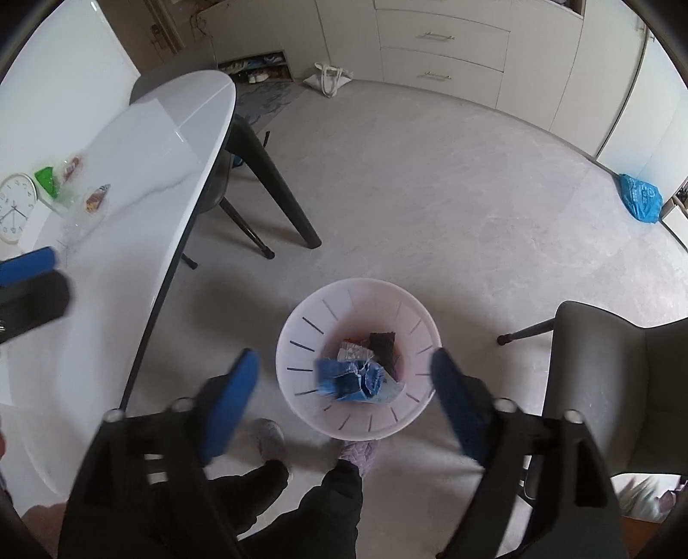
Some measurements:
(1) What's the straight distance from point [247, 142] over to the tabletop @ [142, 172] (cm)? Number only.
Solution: 30.3
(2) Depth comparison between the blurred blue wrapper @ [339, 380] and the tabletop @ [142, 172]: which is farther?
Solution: blurred blue wrapper
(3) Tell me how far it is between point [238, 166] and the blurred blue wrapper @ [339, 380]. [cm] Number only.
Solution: 137.0
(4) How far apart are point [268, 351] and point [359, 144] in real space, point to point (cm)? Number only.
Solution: 109.8
